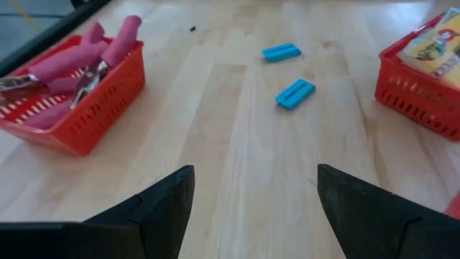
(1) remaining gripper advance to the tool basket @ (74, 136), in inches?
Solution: 4.2in
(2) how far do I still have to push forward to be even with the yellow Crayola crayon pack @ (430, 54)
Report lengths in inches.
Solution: 4.6in
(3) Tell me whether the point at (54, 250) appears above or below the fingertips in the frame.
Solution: Below
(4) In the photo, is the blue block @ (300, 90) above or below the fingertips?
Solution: Above
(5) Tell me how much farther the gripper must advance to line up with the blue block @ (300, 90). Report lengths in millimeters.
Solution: 178mm
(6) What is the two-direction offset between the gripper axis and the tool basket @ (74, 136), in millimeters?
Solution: 160mm left, 23mm down
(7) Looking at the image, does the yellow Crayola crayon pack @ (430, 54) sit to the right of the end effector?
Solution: Yes
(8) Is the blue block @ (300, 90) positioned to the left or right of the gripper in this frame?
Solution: Right
